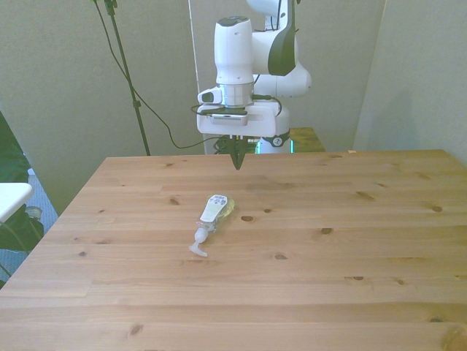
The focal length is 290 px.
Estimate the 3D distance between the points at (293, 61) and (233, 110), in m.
0.17
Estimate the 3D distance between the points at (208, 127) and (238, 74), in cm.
15.5
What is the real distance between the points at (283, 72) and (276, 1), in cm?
20.5
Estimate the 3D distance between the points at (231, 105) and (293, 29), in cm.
23.0
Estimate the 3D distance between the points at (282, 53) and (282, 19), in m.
0.11
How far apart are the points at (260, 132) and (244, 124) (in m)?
0.04
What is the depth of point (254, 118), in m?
0.67
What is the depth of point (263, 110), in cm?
64.9
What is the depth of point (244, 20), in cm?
58.1
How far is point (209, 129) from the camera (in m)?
0.71
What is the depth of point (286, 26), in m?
0.66
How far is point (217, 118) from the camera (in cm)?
69.2
